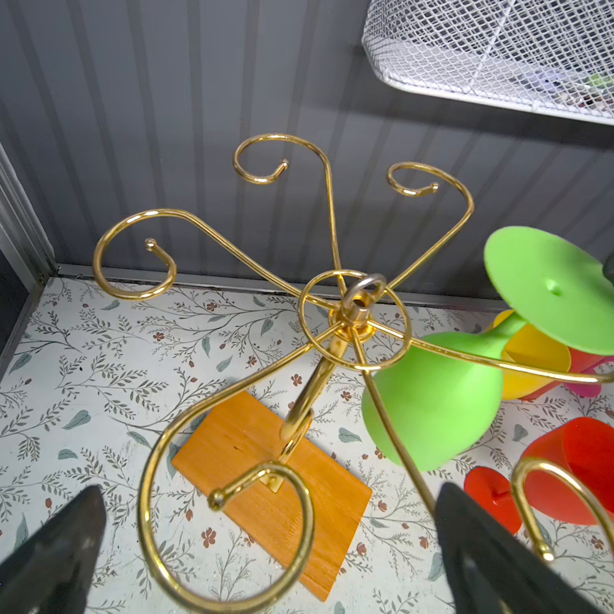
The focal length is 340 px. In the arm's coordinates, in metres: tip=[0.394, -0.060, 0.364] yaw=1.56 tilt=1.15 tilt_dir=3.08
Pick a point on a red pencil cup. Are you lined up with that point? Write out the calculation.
Red pencil cup: at (584, 446)
Going straight down, the gripper lands at: (230, 580)
Offset right in the image: about 0.353 m
Offset up in the image: about 0.097 m
Image right, in the arm's axes = (cos(yaw), sin(yaw)) = (cos(1.56), sin(1.56)) = (0.011, 1.000)
Image up, in the arm's axes = (-sin(yaw), cos(yaw)) = (-1.000, 0.011)
Move = offset right * image right + offset up * image up = 0.353 * (0.011, 1.000) + 0.097 * (-1.000, 0.011) = (-0.093, 0.354) m
Target = tip + move = (0.394, -0.060) + (-0.093, 0.354) = (0.301, 0.294) m
Length of the move = sqrt((-0.093)^2 + 0.354^2) = 0.366 m
Lined up (within 0.02 m)? 0.366 >= 0.02, so no
